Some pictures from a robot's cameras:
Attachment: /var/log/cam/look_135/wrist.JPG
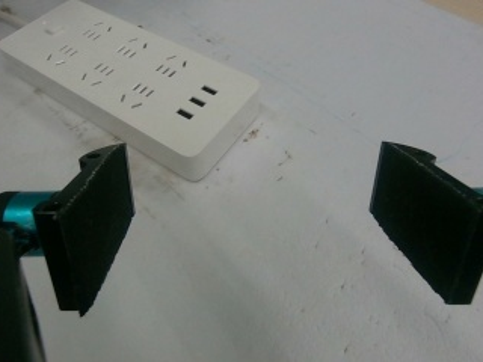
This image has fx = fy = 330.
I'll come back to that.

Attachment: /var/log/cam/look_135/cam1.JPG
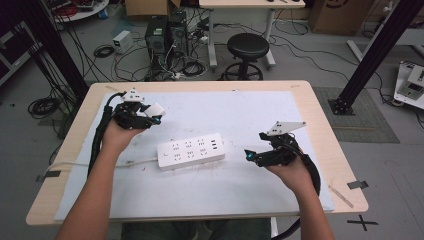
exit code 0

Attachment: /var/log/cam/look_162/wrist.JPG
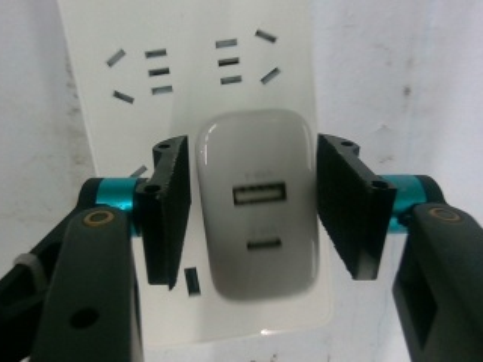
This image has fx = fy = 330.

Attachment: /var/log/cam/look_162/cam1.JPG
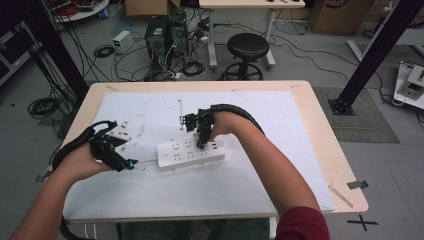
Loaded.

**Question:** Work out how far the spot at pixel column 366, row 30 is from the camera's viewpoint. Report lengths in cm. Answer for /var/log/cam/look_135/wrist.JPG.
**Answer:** The spot at pixel column 366, row 30 sits about 32.8cm away.

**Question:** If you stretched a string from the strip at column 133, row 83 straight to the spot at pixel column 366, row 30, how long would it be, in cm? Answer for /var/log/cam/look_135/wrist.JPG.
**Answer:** The distance is about 23.4cm.

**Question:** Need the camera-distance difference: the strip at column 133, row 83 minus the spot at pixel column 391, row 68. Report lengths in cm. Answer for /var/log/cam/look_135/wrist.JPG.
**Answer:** -5.7cm, approximately.

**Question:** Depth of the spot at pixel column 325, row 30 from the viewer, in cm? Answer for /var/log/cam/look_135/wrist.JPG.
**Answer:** Roughly 32.8cm.

